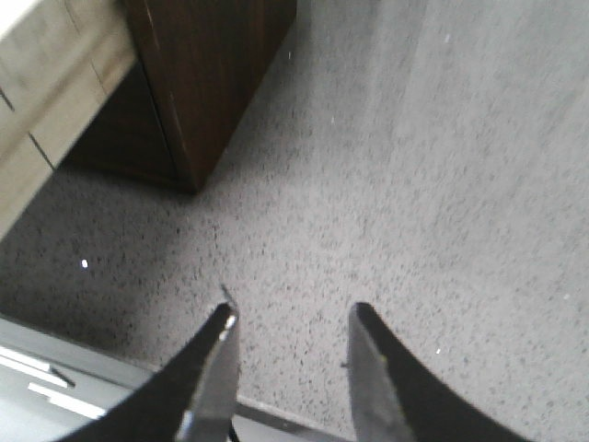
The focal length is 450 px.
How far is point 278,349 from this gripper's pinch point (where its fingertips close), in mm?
164

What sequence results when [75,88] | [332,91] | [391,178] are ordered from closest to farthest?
[75,88] < [391,178] < [332,91]

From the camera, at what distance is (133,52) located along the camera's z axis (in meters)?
0.241

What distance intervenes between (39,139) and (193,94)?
0.112 metres

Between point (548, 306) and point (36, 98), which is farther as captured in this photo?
point (548, 306)

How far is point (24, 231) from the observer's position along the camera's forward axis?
322 mm

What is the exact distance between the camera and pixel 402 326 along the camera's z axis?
0.281 metres

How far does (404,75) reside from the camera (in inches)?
16.75

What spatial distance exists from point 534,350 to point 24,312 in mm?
315

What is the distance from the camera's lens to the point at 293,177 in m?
0.351

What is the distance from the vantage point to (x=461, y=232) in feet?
1.054

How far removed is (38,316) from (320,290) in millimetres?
179

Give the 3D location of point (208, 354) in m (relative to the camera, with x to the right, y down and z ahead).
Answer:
(-0.017, 0.027, 0.087)

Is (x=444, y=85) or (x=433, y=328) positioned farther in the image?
(x=444, y=85)

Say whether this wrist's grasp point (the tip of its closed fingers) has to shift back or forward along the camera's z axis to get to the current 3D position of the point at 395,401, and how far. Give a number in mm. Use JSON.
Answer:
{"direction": "back", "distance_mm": 44}

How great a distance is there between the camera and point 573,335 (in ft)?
0.909

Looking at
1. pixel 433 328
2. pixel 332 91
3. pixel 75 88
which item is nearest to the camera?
pixel 75 88

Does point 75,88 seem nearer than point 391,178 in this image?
Yes

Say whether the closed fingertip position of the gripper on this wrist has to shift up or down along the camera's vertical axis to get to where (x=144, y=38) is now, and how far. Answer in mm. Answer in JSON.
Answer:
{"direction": "up", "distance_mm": 120}

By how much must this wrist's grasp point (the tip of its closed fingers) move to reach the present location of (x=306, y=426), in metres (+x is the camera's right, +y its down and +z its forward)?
(0.004, 0.086, 0.131)

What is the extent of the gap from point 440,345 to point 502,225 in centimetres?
10.7

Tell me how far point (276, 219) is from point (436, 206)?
0.391ft

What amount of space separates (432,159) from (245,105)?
0.533ft

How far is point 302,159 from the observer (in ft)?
1.187

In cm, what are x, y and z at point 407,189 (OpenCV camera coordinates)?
(8.4, -1.7, 34.5)

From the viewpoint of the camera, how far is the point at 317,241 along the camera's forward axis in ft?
1.040

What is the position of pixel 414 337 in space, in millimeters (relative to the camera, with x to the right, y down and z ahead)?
(71, 77, 276)
